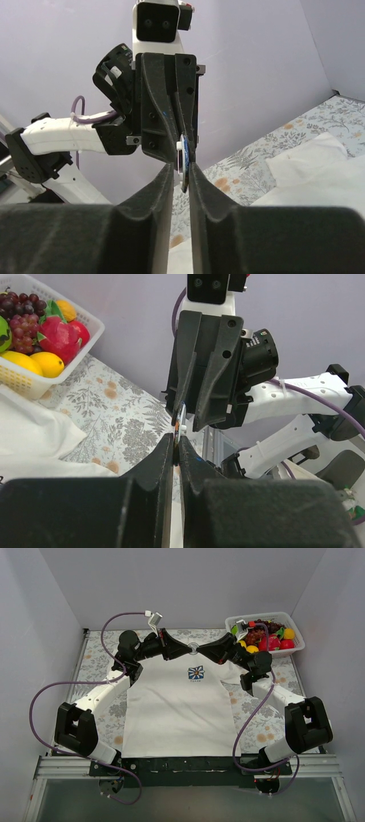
Going straight from the brooch at pixel column 180, row 423 to the spot at column 260, row 324 covers fifty-nine centimetres.
Measured from the camera, the brooch at pixel column 180, row 423 is fifteen centimetres away.
The range from the camera to the spot at column 112, row 282 is sixty-three centimetres.
The camera's distance to the spot at column 260, row 324 comes out to sixty-three centimetres.
